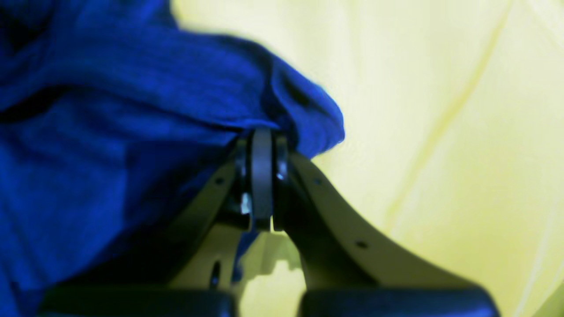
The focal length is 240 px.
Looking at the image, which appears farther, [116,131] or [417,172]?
[417,172]

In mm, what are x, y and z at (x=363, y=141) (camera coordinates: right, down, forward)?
(52, -11, 153)

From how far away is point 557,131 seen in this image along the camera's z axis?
178 millimetres

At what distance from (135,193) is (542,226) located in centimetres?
30.6

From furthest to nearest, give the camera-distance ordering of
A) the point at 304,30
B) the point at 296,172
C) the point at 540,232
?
1. the point at 540,232
2. the point at 304,30
3. the point at 296,172

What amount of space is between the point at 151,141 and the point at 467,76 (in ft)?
0.629

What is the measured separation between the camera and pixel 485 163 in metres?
0.173

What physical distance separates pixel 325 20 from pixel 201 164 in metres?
0.102

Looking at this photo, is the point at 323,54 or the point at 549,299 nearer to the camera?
the point at 323,54

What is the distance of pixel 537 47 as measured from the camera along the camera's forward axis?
0.157m

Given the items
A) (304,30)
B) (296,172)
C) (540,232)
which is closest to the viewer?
(296,172)

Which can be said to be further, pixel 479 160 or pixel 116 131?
pixel 479 160

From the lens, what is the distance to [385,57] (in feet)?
0.465

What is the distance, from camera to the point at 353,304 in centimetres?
3.7

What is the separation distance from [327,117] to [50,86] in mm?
131

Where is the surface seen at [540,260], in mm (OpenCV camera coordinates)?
(229, 90, 209)

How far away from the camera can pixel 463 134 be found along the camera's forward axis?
16.4 cm

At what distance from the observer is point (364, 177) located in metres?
0.160

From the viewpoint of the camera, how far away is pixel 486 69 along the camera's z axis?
15.5 centimetres

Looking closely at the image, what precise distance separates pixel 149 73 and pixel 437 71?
0.164 meters

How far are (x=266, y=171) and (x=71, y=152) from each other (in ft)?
0.320

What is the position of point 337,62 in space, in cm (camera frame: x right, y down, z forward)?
(3.1, -5.5, 13.8)

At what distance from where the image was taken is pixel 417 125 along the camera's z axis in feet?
0.512
